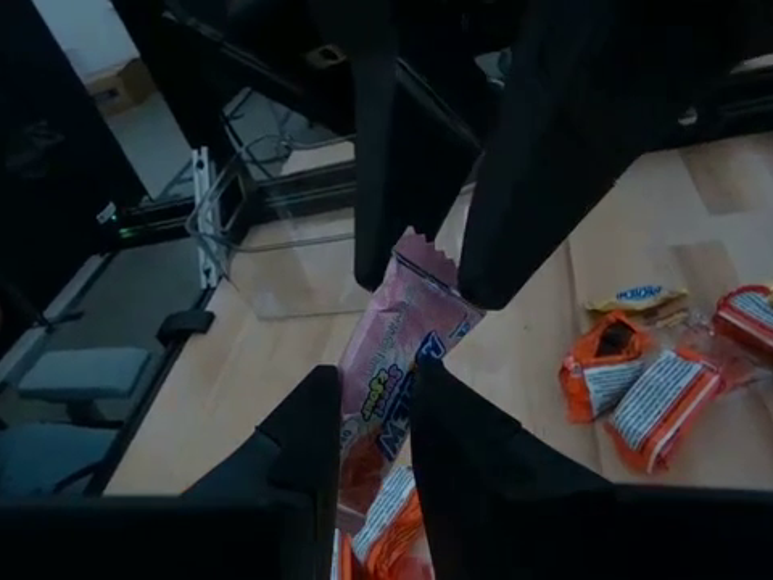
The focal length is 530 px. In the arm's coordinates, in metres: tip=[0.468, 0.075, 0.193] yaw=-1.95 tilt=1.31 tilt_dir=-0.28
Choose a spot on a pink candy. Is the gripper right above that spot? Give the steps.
Pink candy: at (395, 363)
Where the gripper would land: (360, 382)
Offset right in the image ≈ 0.008 m
Offset up in the image ≈ 0.002 m
Image right, in the arm's axes = (cos(yaw), sin(yaw)) = (cos(-1.95), sin(-1.95)) = (-0.370, -0.929)
Image up, in the arm's axes = (-sin(yaw), cos(yaw)) = (0.929, -0.370)
Move = offset right · image right + offset up · image up = 0.008 · (-0.370, -0.929) + 0.002 · (0.929, -0.370) = (-0.001, -0.008) m
New position = tip + move = (0.468, 0.075) + (-0.001, -0.008) = (0.467, 0.067) m
Distance to move = √((-0.001)² + (-0.008)²) = 0.008 m
Lined up (within 0.02 m)? 0.008 < 0.02, so yes
